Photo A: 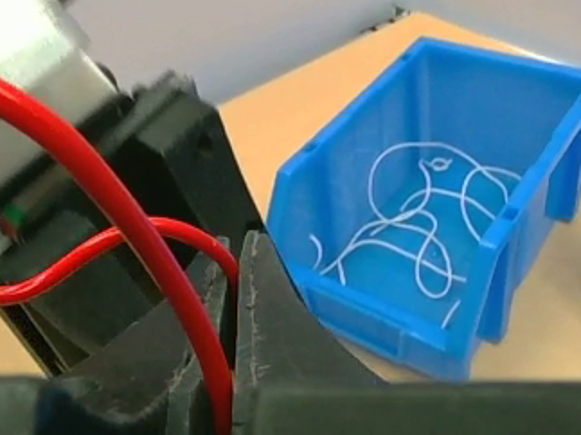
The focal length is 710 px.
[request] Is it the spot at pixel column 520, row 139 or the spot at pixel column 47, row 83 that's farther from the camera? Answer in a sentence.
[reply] The spot at pixel column 520, row 139 sits farther back.
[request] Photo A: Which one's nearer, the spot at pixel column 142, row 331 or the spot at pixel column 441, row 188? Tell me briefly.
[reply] The spot at pixel column 142, row 331.
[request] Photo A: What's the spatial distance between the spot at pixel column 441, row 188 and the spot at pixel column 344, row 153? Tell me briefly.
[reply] 4.8 inches
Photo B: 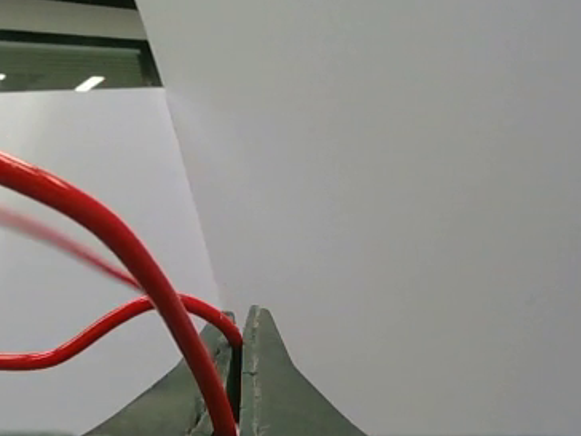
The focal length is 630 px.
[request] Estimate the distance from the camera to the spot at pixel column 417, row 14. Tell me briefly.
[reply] 27.6 inches or so.
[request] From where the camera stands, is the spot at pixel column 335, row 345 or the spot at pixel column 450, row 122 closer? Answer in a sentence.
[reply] The spot at pixel column 450, row 122 is closer.
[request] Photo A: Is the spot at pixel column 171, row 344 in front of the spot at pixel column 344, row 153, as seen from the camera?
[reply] yes
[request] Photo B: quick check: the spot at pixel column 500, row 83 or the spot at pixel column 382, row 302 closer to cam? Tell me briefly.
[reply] Going with the spot at pixel column 500, row 83.
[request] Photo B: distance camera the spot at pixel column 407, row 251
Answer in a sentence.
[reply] It's 29.9 inches away.
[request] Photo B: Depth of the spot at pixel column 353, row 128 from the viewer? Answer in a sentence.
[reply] I'd estimate 30.6 inches.
